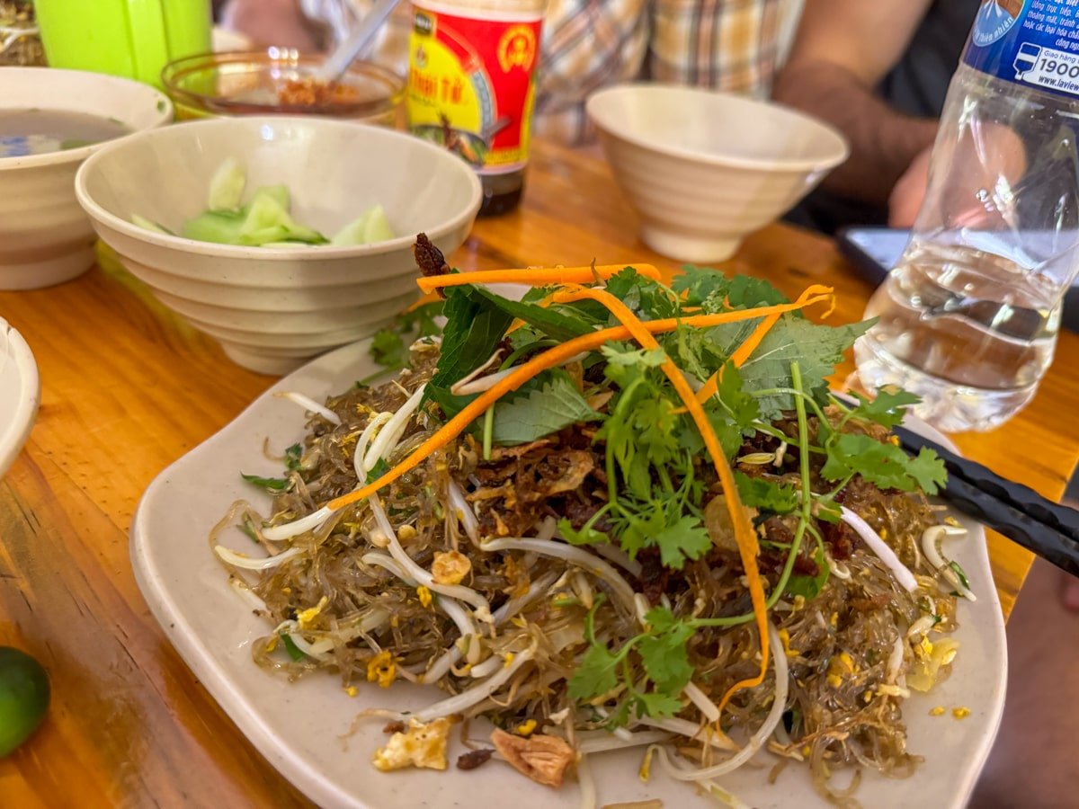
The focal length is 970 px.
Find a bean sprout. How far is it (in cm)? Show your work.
Pixel: (880, 549)
Endpoints: (842, 506), (916, 589)
Span in the image = √((916 − 842)² + (589 − 506)²) = 111 px
Actual span ≈ 3.0 cm
Distance from the camera = focal length × actual span ÷ span in the image = 970 × 3.0 ÷ 111 = 26.2 cm
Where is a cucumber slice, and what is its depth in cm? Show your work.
Pixel: (273, 225)
Endpoints: (245, 217), (325, 237)
Span in the image = √((325 − 245)² + (237 − 217)²) = 82 px
Actual span ≈ 2.9 cm
Distance from the camera = focal length × actual span ÷ span in the image = 970 × 2.9 ÷ 82 = 34.3 cm
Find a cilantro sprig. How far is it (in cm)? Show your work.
Pixel: (625, 670)
Endpoints: (568, 692), (696, 630)
Span in the image = √((696 − 568)² + (692 − 630)²) = 142 px
Actual span ≈ 3.3 cm
Distance from the camera = focal length × actual span ÷ span in the image = 970 × 3.3 ÷ 142 = 22.5 cm
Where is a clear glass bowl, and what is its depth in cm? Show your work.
Pixel: (269, 80)
Endpoints: (163, 80), (403, 95)
Span in the image = √((403 − 163)² + (95 − 80)²) = 240 px
Actual span ≈ 10.7 cm
Distance from the camera = focal length × actual span ÷ span in the image = 970 × 10.7 ÷ 240 = 43.2 cm
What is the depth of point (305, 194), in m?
0.380
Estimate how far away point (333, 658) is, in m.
0.239
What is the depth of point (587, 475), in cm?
24.3
